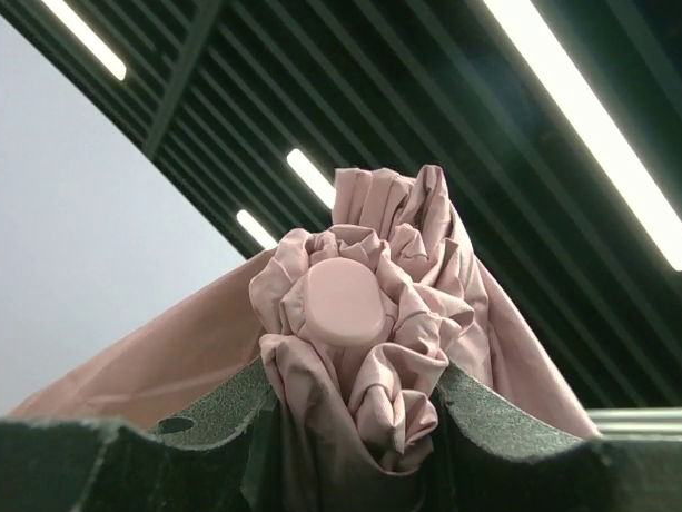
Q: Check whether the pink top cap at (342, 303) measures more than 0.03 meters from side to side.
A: no
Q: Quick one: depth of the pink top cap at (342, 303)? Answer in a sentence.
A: The range from the camera to the pink top cap at (342, 303) is 10.3 centimeters.
